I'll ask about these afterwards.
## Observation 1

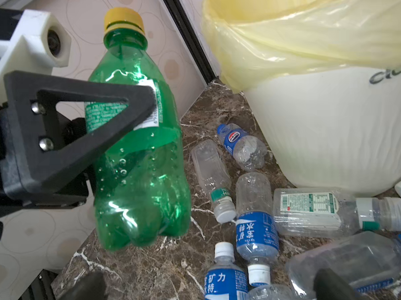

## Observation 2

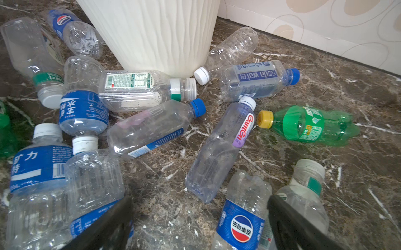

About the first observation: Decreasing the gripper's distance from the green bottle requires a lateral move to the left.
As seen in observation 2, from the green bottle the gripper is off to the left.
